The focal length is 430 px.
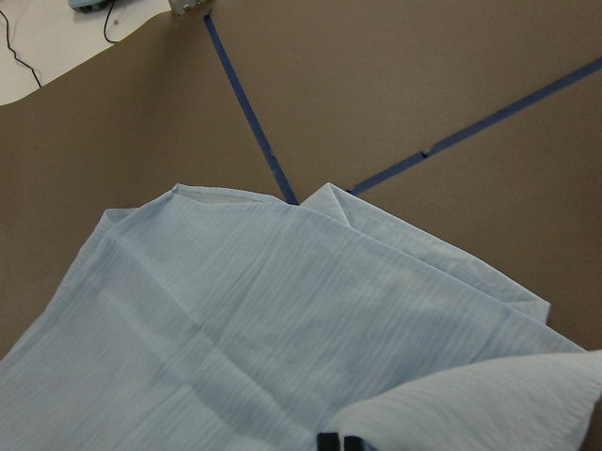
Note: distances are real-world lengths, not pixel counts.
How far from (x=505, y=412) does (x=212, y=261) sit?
0.270m

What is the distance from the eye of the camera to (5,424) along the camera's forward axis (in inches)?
15.51

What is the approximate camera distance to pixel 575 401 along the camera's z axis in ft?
0.689

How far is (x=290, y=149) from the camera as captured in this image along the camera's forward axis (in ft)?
1.432

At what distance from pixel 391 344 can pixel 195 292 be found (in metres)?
0.176

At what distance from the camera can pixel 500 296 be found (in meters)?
0.315

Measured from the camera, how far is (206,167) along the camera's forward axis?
0.462 meters

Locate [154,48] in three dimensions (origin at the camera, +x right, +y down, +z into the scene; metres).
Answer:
(-0.199, -0.238, 0.587)

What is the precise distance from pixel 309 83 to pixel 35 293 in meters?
0.369

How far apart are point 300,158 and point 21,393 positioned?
0.344 metres

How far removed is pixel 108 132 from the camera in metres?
0.538

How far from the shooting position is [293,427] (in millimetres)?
318

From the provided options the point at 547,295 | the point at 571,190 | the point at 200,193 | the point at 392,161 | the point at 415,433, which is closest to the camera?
the point at 415,433

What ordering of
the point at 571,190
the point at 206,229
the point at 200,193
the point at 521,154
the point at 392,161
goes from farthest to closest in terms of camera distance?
1. the point at 200,193
2. the point at 206,229
3. the point at 392,161
4. the point at 521,154
5. the point at 571,190

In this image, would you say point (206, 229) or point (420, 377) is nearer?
point (420, 377)

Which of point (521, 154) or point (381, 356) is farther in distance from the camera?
point (521, 154)

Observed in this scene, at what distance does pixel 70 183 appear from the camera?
51.9 cm

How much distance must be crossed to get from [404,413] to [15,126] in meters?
0.648

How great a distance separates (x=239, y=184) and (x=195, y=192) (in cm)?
5.0

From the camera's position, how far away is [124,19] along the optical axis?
2.760ft

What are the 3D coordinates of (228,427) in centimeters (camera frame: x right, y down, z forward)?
(-5.6, 15.6, 33.1)

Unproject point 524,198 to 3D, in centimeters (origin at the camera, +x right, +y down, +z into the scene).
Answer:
(17.4, -2.0, 34.1)

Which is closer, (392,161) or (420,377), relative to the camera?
(420,377)
